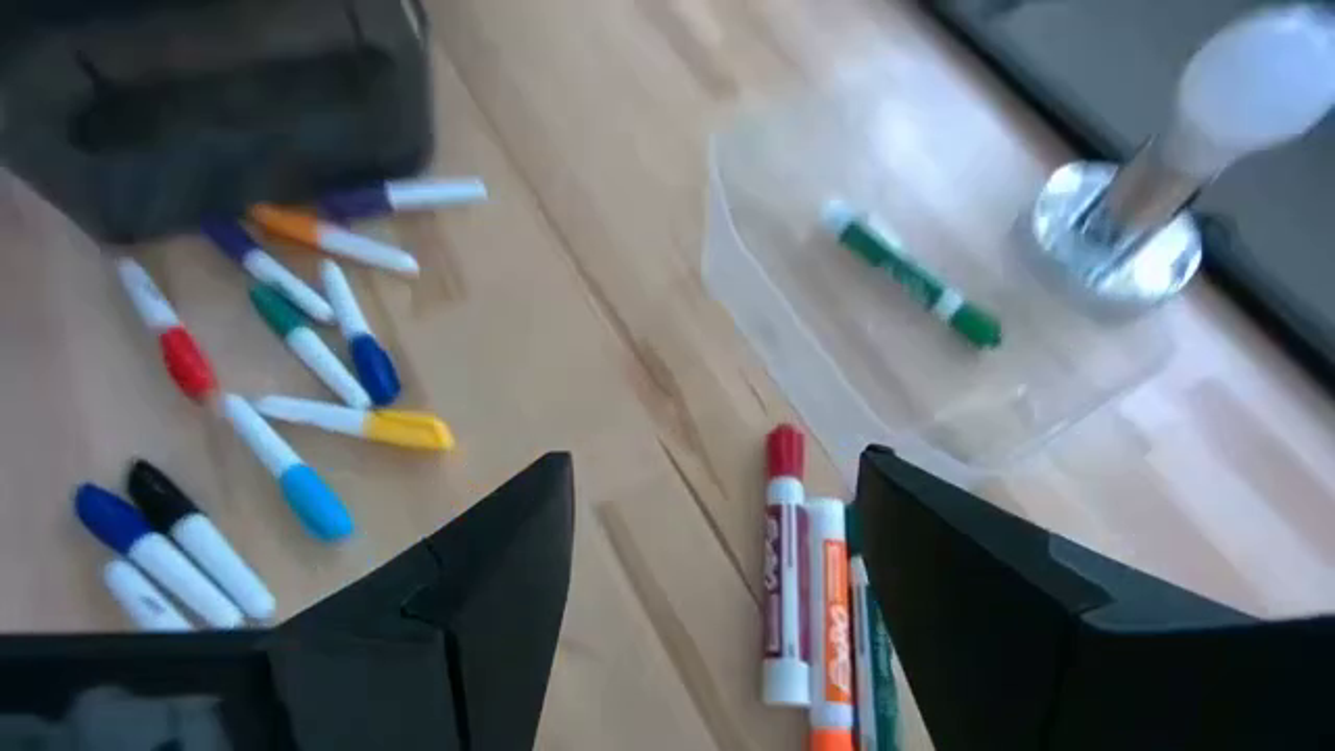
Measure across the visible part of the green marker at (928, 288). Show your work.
Physical span ≈ 12.7 cm
Edges: (824, 206), (998, 343)
Apparent span = √((998 - 824)² + (343 - 206)²) = 221 px
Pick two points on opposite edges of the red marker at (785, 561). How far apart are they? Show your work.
Physical span ≈ 12.0 cm
Edges: (785, 424), (785, 706)
Apparent span = 706 - 424 = 282 px
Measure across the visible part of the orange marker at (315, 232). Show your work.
Physical span ≈ 9.0 cm
Edges: (251, 211), (417, 266)
Apparent span = √((417 - 251)² + (266 - 211)²) = 175 px
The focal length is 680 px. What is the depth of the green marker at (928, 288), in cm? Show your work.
Distance from the camera = focal length × physical span / apparent span = 680 × 12.7 / 221 = 39.1 cm
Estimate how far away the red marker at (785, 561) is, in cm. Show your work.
Distance from the camera = focal length × physical span / apparent span = 680 × 12.0 / 282 = 28.9 cm
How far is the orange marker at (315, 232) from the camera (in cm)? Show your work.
Distance from the camera = focal length × physical span / apparent span = 680 × 9.0 / 175 = 35.0 cm
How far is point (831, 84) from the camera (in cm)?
46.8
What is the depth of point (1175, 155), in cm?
33.7
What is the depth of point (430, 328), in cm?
33.7
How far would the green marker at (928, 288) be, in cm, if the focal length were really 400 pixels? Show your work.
Distance from the camera = focal length × physical span / apparent span = 400 × 12.7 / 221 = 23.0 cm
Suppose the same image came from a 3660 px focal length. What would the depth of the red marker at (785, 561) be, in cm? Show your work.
Distance from the camera = focal length × physical span / apparent span = 3660 × 12.0 / 282 = 155.7 cm
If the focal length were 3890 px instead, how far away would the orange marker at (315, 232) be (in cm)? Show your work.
Distance from the camera = focal length × physical span / apparent span = 3890 × 9.0 / 175 = 200.1 cm
